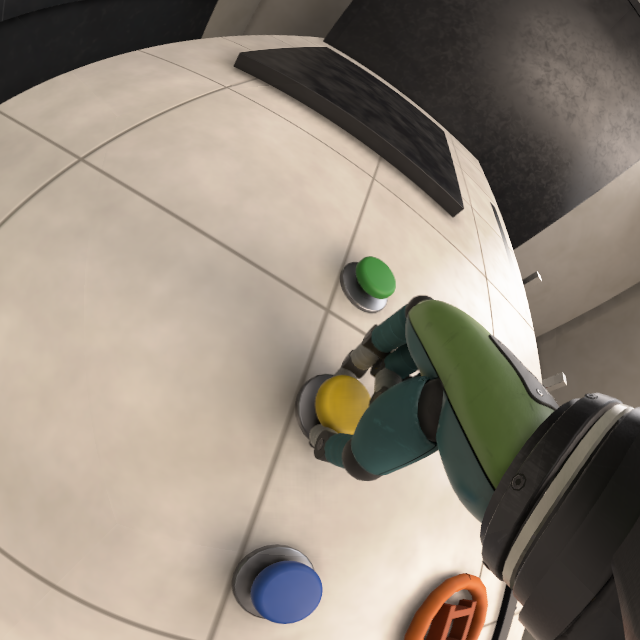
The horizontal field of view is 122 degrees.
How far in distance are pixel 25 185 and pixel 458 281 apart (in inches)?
19.15

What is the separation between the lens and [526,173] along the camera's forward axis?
3.306 ft

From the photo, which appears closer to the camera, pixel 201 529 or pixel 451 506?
pixel 201 529

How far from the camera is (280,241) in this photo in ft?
0.790

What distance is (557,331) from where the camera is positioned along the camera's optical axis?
2.681 metres

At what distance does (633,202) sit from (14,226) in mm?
3138

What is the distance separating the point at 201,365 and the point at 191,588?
0.132 m

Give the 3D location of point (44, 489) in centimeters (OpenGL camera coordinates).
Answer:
(-13.9, -8.6, -8.9)

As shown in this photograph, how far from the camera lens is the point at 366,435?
10.5cm

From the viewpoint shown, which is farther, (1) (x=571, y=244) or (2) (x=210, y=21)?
(1) (x=571, y=244)

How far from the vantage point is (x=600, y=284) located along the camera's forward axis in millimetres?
2023

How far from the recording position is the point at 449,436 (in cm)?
7.6

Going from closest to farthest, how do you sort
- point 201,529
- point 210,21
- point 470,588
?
1. point 201,529
2. point 470,588
3. point 210,21

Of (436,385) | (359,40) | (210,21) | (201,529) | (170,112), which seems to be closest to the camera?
(436,385)

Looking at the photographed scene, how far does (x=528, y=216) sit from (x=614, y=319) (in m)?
2.226

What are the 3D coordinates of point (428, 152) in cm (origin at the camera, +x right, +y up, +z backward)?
(21.6, 33.3, -50.8)

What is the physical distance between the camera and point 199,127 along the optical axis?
0.831 feet

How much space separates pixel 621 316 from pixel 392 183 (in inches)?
130.64

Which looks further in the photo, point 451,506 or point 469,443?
point 451,506

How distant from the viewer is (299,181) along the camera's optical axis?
0.292m

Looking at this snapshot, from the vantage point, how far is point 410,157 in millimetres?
426

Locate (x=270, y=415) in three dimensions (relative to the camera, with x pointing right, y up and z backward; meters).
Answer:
(-0.030, -0.058, -0.176)

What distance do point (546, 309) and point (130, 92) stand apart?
3.439m
